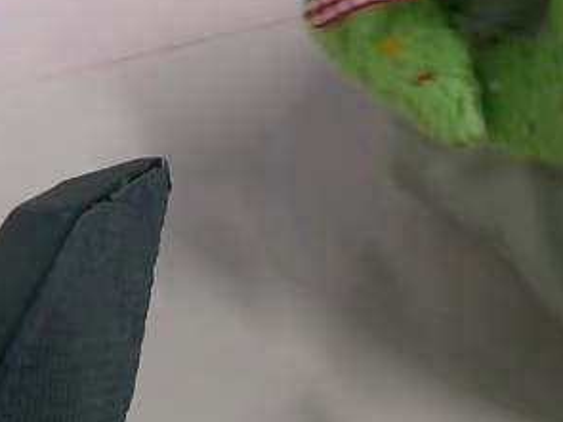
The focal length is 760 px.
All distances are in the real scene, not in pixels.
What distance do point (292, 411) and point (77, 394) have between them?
0.324 ft

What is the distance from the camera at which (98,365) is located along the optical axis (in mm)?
80

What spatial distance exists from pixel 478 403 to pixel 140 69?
16.8 centimetres

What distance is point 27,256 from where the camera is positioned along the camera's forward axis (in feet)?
0.239

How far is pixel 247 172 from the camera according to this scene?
226mm

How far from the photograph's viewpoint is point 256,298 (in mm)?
191

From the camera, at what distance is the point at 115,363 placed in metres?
0.086

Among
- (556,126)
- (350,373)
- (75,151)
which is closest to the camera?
(556,126)

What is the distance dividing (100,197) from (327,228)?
0.419ft

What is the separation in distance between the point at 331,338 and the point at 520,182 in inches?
2.32

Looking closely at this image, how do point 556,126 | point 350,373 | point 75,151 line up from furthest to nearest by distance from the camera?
point 75,151 → point 350,373 → point 556,126

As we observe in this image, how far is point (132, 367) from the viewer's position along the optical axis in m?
0.092

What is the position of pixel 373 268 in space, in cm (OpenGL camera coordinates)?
(2.4, -1.5, -19.7)

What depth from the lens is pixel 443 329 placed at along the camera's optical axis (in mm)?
182

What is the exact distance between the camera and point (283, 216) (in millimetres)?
211

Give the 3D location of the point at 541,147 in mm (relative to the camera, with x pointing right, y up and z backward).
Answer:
(47, 11, -132)

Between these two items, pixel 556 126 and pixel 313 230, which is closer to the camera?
pixel 556 126

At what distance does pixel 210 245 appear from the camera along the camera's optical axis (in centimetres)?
20.5

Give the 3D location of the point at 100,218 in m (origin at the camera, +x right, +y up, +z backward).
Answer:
(-0.019, -0.001, -0.081)

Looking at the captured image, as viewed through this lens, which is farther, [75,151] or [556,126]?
[75,151]

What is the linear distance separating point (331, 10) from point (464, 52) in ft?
0.084

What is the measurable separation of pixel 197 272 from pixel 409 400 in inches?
2.49
